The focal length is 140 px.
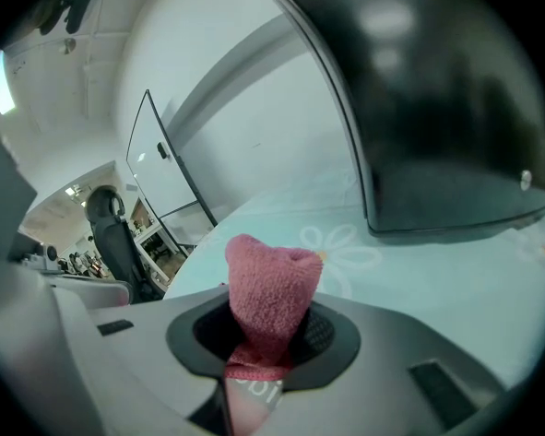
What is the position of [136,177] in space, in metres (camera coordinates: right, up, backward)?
(-1.638, 0.494, -1.215)

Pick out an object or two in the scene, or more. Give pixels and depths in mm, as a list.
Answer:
- pink cloth [271,290]: 59 mm

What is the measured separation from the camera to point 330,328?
52mm

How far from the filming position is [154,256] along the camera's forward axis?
2.300 m

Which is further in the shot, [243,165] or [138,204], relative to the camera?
[138,204]

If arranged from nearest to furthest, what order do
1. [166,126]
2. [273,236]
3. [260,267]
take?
[260,267] → [273,236] → [166,126]

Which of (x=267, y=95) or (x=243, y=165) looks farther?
(x=243, y=165)

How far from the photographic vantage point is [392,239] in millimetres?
158

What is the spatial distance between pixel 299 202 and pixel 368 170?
268mm

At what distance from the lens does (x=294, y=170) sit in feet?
2.614

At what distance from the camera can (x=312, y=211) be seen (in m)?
0.314

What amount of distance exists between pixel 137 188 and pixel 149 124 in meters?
1.905

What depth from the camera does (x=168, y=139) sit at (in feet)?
2.252

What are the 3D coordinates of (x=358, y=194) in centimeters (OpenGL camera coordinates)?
(19.6, 5.4, -29.0)

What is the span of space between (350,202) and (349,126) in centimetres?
18.8

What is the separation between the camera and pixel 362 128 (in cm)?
10.2

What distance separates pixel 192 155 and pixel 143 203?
208.5 centimetres

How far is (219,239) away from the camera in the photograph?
39.2cm
